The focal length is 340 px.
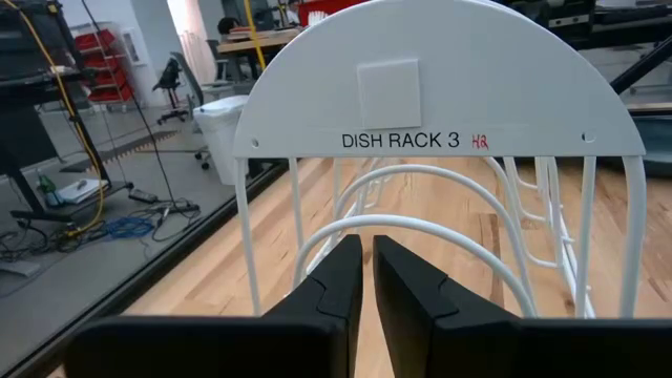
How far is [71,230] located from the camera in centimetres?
225.1

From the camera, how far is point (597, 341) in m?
0.034

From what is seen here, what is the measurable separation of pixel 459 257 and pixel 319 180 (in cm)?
29.3

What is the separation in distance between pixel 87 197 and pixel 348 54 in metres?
3.034

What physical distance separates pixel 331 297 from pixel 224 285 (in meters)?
0.335

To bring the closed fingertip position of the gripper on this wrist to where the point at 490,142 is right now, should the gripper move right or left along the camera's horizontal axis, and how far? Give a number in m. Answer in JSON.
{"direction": "right", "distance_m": 0.049}

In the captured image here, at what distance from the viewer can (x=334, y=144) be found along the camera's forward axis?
0.146 metres

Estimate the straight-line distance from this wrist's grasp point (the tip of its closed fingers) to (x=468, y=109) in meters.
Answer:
0.068

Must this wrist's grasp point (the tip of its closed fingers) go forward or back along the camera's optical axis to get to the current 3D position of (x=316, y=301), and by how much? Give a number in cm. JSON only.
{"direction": "back", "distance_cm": 4.6}

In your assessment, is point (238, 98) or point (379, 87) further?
point (238, 98)

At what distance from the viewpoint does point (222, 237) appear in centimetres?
45.3

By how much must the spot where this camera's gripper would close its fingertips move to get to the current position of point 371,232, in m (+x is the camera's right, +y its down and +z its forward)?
(0.030, 0.031, 0.313)

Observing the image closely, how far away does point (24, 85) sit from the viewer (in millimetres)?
2005

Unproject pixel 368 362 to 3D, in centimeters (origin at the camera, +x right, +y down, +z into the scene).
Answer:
(2.3, 13.2, 26.2)

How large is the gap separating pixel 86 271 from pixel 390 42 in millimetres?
2310

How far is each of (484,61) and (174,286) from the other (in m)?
0.376

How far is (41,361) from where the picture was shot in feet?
0.961

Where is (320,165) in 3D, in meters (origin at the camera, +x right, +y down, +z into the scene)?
(-0.034, -0.051, 0.648)

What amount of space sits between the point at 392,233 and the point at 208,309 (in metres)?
0.220

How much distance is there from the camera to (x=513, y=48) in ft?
0.401

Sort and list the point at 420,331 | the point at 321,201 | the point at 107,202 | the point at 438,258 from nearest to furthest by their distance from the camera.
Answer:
the point at 420,331
the point at 438,258
the point at 321,201
the point at 107,202

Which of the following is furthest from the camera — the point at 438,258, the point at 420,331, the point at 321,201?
the point at 321,201

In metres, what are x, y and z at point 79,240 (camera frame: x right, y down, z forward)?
(-1.693, 0.317, 2.194)

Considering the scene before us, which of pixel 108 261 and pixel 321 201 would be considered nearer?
pixel 321 201

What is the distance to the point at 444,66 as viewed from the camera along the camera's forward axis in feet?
0.423

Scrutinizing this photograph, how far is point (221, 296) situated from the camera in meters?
0.351

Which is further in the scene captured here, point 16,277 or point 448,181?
point 16,277
